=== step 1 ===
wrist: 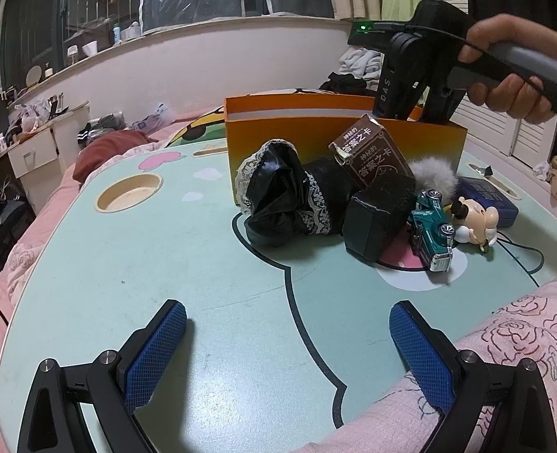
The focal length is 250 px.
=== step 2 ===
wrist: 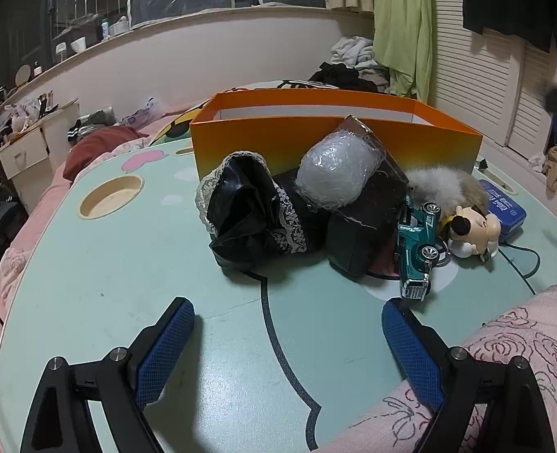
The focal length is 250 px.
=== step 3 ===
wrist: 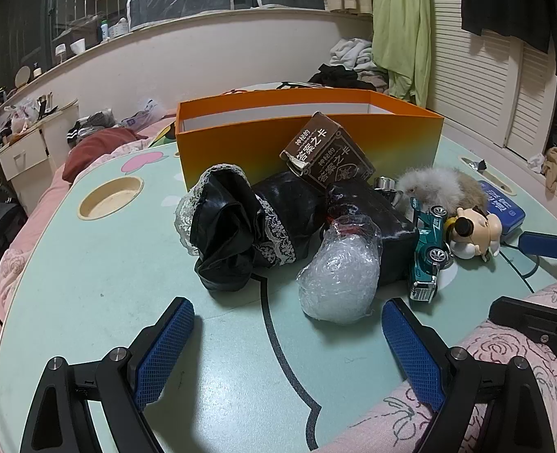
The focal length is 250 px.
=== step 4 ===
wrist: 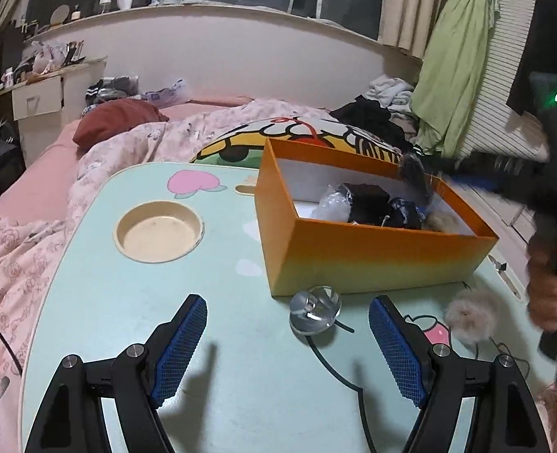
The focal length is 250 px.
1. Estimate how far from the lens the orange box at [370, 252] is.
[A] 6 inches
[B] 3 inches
A
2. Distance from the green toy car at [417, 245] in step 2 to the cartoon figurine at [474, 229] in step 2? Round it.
2 inches.
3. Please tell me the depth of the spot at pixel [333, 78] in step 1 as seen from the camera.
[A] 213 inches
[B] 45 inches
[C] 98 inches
B
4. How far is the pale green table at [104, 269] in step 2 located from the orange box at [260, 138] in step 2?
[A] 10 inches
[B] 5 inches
B
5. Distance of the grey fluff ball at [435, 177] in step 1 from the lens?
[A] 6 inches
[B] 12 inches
A
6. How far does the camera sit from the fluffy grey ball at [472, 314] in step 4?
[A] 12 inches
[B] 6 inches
B
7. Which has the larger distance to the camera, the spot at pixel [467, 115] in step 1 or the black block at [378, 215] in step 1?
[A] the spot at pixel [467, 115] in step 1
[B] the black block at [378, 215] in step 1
A
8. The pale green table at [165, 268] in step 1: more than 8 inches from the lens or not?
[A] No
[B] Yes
A
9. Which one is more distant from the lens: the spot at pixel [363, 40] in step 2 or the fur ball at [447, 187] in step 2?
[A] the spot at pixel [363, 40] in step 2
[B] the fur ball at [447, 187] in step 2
A
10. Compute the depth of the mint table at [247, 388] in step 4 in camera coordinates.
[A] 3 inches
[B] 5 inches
B
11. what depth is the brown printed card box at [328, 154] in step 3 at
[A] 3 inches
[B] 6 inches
B
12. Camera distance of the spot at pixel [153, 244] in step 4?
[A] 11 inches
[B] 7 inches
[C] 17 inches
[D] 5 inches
B
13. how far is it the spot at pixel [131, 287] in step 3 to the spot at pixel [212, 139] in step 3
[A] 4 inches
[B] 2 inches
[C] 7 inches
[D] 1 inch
A
